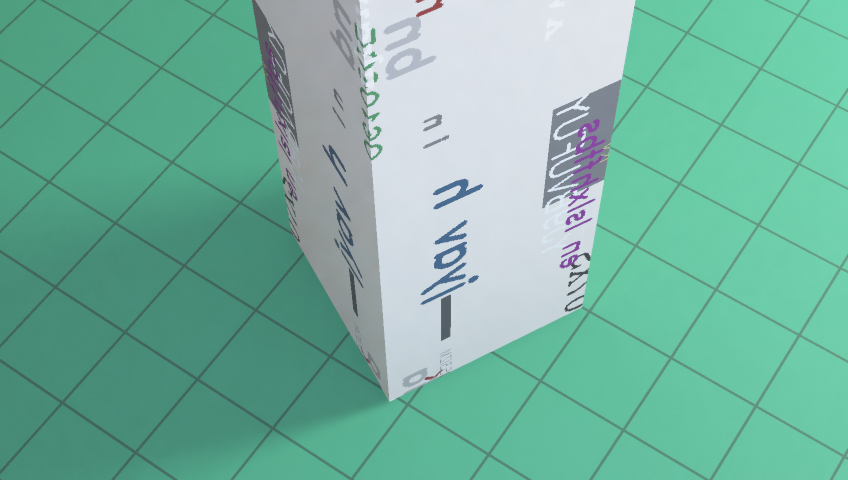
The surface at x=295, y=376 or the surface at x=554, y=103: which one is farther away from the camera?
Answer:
The surface at x=295, y=376 is further.
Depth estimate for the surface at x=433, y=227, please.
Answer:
Somewhere near 35cm.
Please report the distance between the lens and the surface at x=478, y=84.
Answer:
Roughly 31cm.
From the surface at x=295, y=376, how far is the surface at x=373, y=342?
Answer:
Around 4cm, point to point.
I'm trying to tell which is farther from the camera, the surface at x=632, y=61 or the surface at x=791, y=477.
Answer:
It's the surface at x=632, y=61.
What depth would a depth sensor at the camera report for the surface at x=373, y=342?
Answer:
Approximately 41cm.
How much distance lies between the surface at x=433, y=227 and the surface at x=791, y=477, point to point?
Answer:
I get 14cm.
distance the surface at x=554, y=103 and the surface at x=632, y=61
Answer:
approx 16cm
